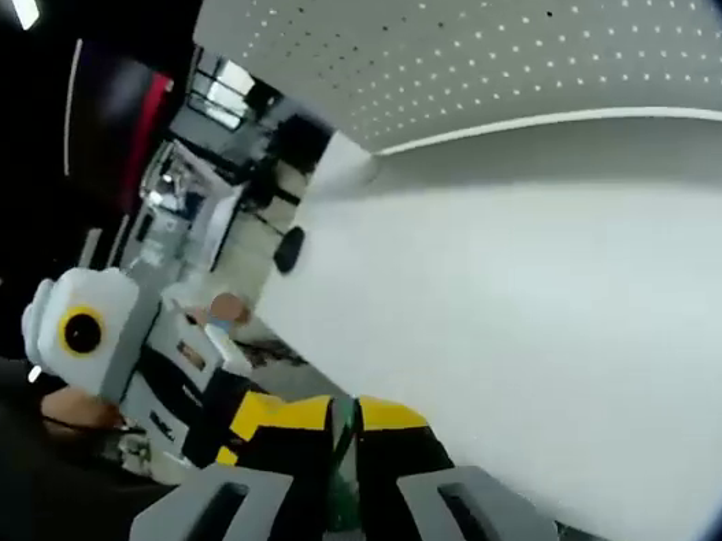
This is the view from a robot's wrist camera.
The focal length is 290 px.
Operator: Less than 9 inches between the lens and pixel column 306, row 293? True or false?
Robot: false
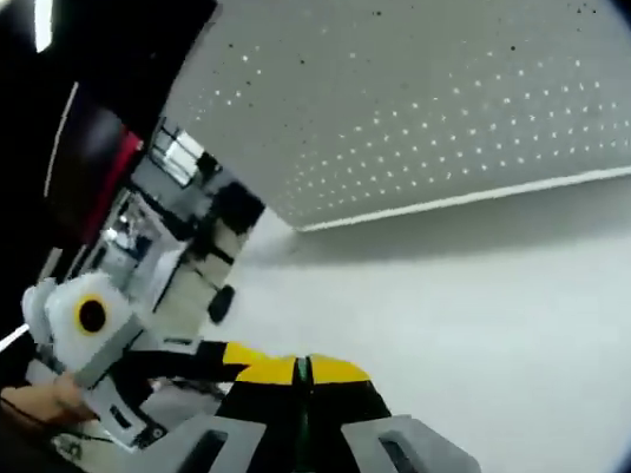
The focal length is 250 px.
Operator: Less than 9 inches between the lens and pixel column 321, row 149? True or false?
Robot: false
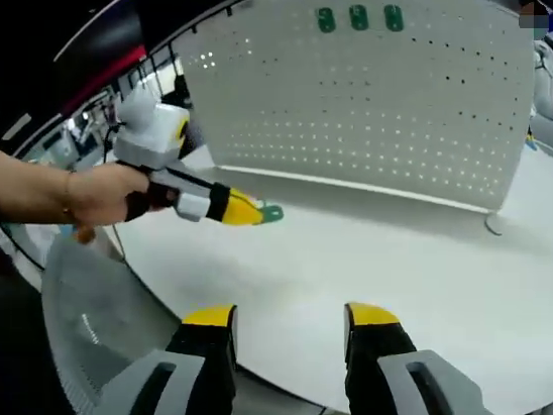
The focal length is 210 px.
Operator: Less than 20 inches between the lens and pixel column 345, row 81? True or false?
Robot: true
